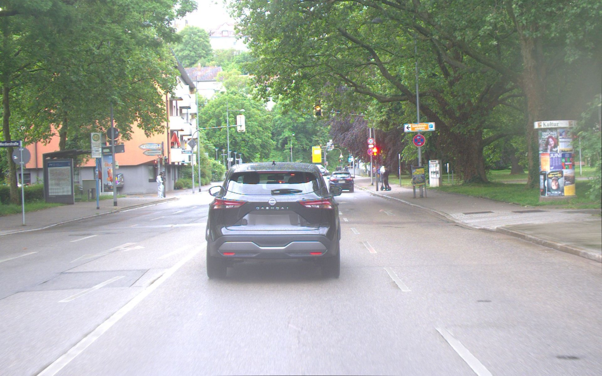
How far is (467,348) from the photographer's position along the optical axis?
365 inches

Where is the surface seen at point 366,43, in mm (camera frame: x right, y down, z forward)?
(3747, -7730, 59435)

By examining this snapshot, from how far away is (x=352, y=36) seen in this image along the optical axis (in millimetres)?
60190

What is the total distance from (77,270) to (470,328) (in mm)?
8059

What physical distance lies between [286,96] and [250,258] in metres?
51.0

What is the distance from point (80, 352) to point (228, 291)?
477 cm

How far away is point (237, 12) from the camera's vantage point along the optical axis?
190 ft

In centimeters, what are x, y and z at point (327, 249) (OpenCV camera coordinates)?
(36, 82, 1362)

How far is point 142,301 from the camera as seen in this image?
12.5m

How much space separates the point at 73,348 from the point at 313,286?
210 inches

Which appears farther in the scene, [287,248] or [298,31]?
[298,31]

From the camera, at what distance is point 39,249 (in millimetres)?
22139

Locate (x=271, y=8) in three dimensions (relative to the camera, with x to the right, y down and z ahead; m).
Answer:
(-1.28, -8.28, 50.87)

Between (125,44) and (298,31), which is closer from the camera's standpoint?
(125,44)

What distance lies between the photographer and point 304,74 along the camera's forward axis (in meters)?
64.6

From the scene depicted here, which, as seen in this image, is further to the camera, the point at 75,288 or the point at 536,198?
the point at 536,198

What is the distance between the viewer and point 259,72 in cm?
6230

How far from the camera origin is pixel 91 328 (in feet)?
33.9

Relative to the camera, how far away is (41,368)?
323 inches

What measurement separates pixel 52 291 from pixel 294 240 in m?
3.17

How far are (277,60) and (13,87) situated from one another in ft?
55.0

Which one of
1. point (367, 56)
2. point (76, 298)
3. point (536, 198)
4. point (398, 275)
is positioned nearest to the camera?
point (76, 298)

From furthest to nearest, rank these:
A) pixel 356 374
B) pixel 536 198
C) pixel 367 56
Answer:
pixel 367 56 → pixel 536 198 → pixel 356 374
